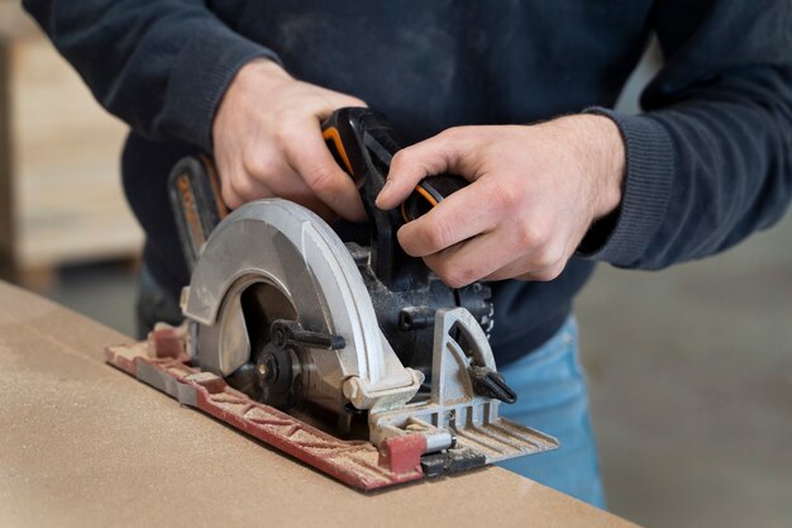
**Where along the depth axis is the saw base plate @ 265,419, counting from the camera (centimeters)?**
about 111.6 cm

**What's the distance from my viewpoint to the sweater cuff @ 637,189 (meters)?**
about 1.256 m

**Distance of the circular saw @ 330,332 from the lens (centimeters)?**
about 110.4 cm

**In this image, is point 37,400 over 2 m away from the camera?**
no

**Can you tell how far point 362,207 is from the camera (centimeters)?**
about 120.8 cm

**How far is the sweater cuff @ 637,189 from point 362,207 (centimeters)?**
about 19.9 cm

